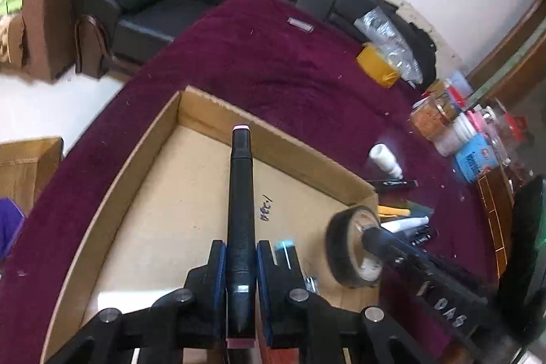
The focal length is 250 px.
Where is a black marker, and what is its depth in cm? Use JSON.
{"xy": [241, 241], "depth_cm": 12.4}
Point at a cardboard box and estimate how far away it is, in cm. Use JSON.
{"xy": [154, 226], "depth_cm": 16.2}
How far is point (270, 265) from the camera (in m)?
0.103
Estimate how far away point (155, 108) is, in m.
0.205
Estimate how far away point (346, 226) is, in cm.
15.4
